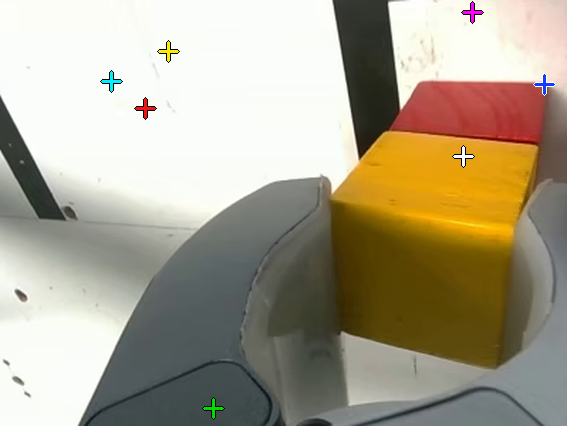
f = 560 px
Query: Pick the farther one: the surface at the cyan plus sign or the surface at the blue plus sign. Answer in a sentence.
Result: The surface at the cyan plus sign is deeper.
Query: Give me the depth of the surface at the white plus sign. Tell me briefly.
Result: Depth: 12.9 centimetres.
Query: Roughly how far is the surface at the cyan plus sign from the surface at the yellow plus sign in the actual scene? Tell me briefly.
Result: About 3.4 centimetres apart.
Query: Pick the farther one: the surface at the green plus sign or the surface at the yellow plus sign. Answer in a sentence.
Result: I think the surface at the yellow plus sign.
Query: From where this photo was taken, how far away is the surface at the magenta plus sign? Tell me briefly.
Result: Roughly 16.3 centimetres.
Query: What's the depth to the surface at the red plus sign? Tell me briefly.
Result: Estimated at 23.7 centimetres.
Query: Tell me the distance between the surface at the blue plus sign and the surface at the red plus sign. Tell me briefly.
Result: Straight line: 15.5 centimetres.
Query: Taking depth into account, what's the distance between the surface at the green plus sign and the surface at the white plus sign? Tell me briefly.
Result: Roughly 8.7 centimetres in a straight line.
